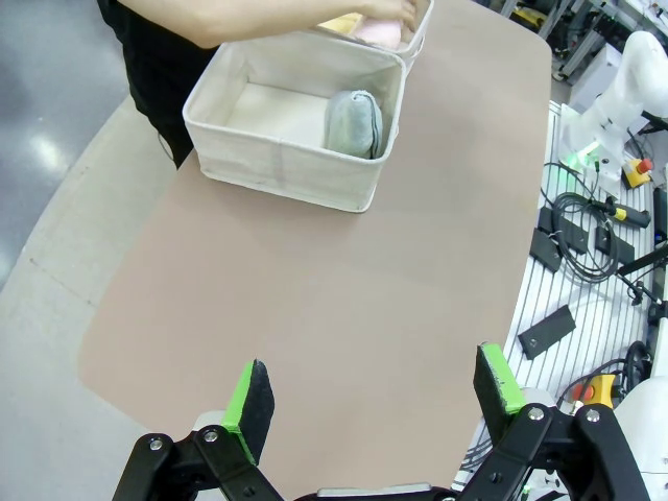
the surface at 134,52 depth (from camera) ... 21.9 in
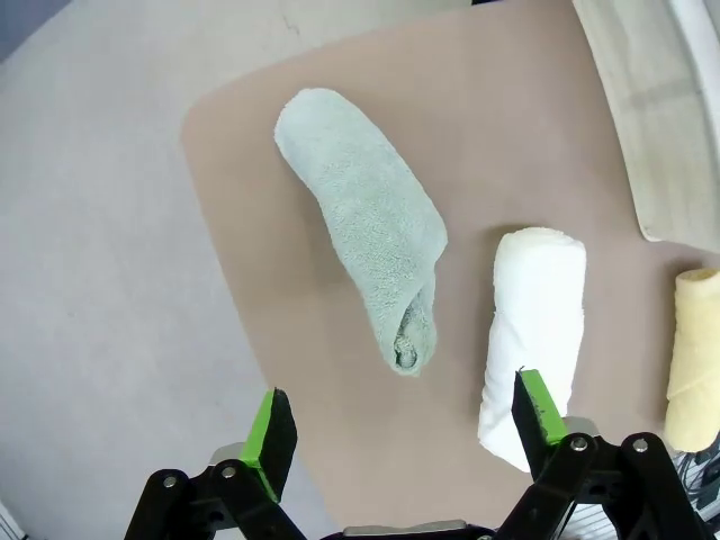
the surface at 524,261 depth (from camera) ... 11.9 in
